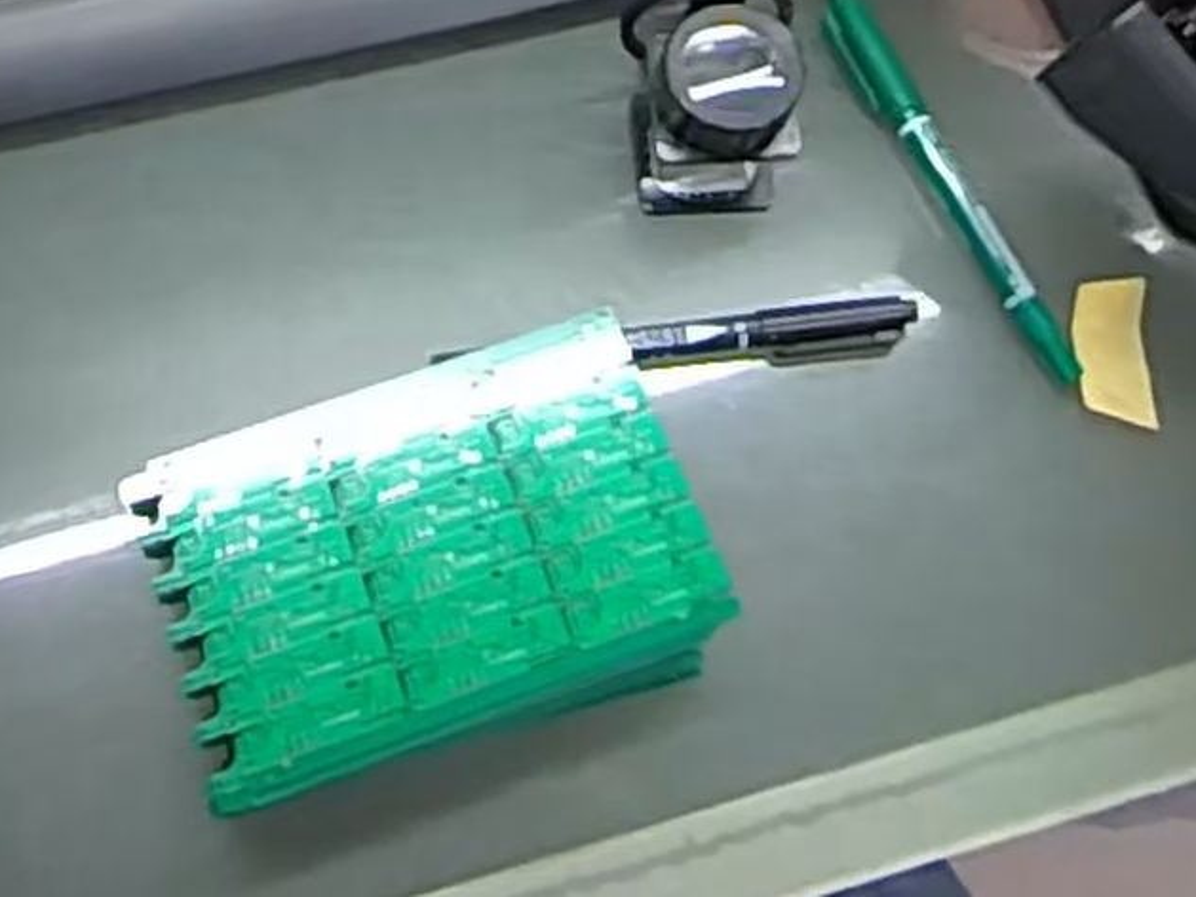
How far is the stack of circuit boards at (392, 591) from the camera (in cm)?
37.9
